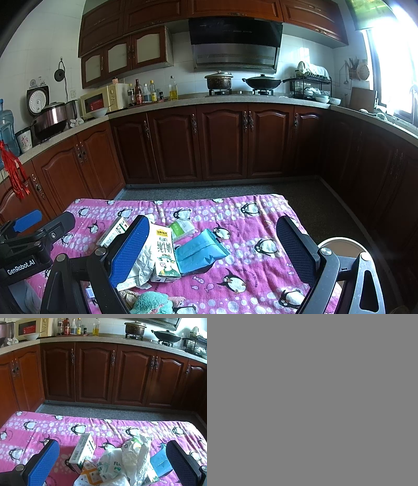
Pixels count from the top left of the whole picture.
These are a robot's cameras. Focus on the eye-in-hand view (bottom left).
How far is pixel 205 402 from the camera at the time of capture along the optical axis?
49.06 inches

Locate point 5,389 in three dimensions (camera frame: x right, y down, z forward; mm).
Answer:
(-722, -101, 726)

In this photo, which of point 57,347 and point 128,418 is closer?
point 57,347

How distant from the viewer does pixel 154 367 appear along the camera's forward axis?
3.961 feet

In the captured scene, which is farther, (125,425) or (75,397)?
(75,397)

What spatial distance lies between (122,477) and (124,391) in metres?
1.193

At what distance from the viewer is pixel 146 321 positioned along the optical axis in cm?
141.9

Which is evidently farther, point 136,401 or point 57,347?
point 136,401

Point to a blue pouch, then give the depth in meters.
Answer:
(160, 462), 0.280 meters

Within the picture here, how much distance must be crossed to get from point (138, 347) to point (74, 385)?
2.501 ft

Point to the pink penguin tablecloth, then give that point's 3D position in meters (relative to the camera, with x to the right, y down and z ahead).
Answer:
(17, 441), at (-0.292, 0.127, 0.343)

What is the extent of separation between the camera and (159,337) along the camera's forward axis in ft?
4.212

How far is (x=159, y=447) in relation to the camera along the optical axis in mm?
371

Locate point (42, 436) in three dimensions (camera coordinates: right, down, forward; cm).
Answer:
(-20.7, 11.3, 38.2)

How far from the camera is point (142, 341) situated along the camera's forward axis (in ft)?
3.557

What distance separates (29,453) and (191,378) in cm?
162.2

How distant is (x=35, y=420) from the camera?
0.444 metres

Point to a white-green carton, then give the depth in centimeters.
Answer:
[82,450], 29.1 centimeters

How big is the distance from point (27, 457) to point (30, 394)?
97.6cm

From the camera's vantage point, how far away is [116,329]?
1505 mm
